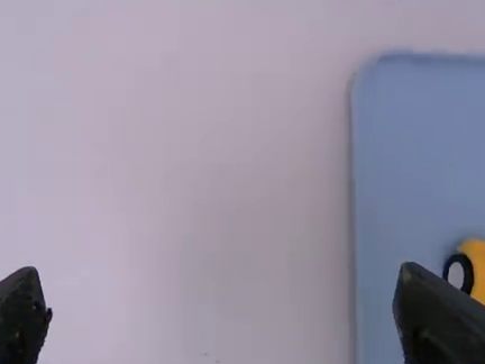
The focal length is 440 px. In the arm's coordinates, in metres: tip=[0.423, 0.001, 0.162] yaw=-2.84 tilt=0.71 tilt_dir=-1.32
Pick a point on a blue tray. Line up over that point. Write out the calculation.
Blue tray: pixel (461, 146)
Where the gripper would land: (209, 259)
Gap right in the picture ≈ 0.178 m
Gap up in the picture ≈ 0.074 m
Picture right, in the arm's axes = (cos(yaw), sin(yaw)) = (cos(-2.84), sin(-2.84)) = (-0.955, -0.297)
Picture up, in the arm's axes = (-sin(yaw), cos(yaw)) = (0.297, -0.955)
Move = gap right × picture right + gap up × picture up = 0.178 × (-0.955, -0.297) + 0.074 × (0.297, -0.955) = (-0.148, -0.124) m
Target = tip + move = (0.423, 0.001) + (-0.148, -0.124) = (0.275, -0.123) m
Length of the move = √((-0.148)² + (-0.124)²) = 0.193 m
Lined up before moving (within 0.02 m)? 0.193 ≥ 0.02, so no
